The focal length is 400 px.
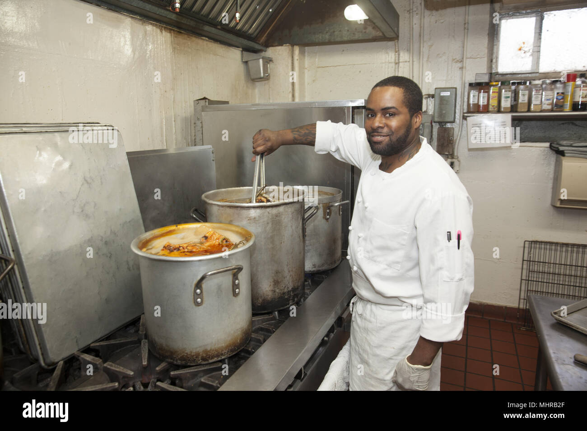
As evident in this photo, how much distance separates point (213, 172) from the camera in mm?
2324

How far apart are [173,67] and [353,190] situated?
1.39 m

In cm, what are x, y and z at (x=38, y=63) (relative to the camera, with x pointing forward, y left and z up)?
(172, 111, 66)

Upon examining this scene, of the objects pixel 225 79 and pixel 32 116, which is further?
pixel 225 79

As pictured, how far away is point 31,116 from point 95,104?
14.2 inches

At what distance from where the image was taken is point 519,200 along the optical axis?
11.8 feet

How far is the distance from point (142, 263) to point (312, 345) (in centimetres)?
64

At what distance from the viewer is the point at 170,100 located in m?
2.52

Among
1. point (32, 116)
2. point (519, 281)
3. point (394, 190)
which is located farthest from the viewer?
point (519, 281)

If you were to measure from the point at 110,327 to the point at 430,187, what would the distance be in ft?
3.96

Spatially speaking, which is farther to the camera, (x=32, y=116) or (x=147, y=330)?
(x=32, y=116)

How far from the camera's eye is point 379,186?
1485 millimetres

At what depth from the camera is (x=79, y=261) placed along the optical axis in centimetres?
130

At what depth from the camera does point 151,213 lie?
73.0 inches

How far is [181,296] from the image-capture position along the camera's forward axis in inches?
44.6

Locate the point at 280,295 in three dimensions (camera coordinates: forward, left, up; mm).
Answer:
(1568, 51, -319)

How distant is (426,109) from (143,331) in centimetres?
324

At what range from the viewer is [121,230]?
1460 millimetres

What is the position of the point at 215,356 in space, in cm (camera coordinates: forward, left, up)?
(121, 24, -43)

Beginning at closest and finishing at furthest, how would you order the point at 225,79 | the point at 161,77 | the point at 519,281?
the point at 161,77 < the point at 225,79 < the point at 519,281

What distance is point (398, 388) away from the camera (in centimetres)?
152

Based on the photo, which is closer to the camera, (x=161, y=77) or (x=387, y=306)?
(x=387, y=306)

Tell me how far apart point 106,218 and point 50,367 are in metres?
0.50
